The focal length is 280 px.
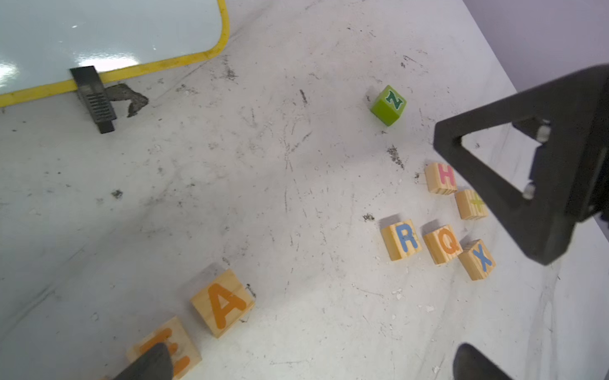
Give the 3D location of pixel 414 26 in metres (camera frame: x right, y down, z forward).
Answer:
(0.168, -0.231, 0.428)

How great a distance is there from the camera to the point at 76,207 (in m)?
0.19

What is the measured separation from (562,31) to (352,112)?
1.465 ft

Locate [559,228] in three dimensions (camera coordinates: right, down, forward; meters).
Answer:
(0.098, 0.014, 0.102)

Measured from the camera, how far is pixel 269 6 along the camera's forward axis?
32.0cm

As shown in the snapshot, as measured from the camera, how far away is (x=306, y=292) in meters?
0.22

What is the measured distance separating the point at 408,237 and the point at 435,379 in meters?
0.12

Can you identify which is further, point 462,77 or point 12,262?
point 462,77

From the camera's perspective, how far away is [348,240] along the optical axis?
252 millimetres

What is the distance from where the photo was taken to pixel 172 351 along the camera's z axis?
0.539ft

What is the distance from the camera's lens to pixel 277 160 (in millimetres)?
254

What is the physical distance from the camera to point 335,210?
258 millimetres

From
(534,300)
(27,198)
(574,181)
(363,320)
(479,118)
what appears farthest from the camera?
(534,300)

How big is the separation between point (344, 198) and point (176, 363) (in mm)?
176

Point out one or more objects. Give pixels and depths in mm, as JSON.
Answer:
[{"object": "green cube", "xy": [389, 104], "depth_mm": 309}]

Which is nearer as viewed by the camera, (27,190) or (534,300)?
(27,190)

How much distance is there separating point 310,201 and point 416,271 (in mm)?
124

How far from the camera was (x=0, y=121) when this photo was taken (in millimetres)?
188
